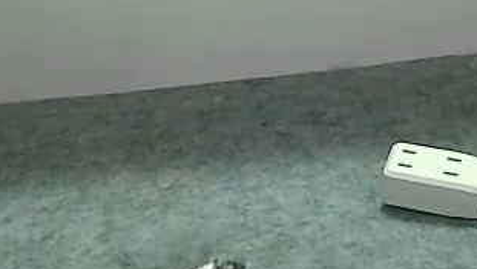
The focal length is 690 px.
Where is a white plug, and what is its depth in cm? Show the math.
Location: (422, 179)
Endpoints: (437, 214), (449, 150)
Span in the image = √((449 − 437)² + (214 − 150)²) = 65 px
Physical span ≈ 3.2 cm
Distance from the camera = focal length × physical span / span in the image = 690 × 3.2 / 65 = 34.0 cm
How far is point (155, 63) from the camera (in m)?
0.470
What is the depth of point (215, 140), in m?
0.415
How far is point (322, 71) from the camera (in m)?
0.469
